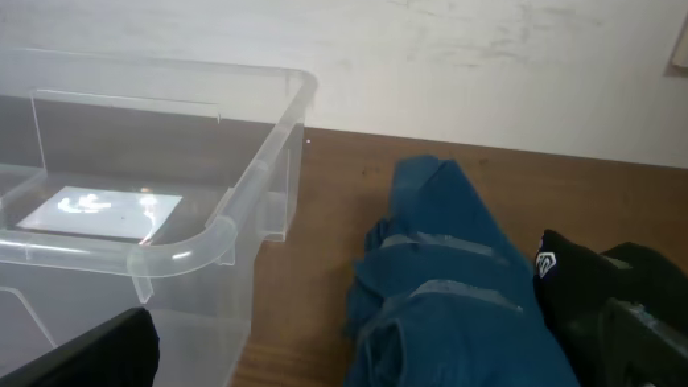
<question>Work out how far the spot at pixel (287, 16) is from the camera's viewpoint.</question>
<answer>The spot at pixel (287, 16) sits about 22.2 in away.</answer>
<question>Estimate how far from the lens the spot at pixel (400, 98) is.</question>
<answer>Around 23.6 in.</answer>
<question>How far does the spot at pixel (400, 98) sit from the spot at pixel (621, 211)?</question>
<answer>12.2 in or so.</answer>
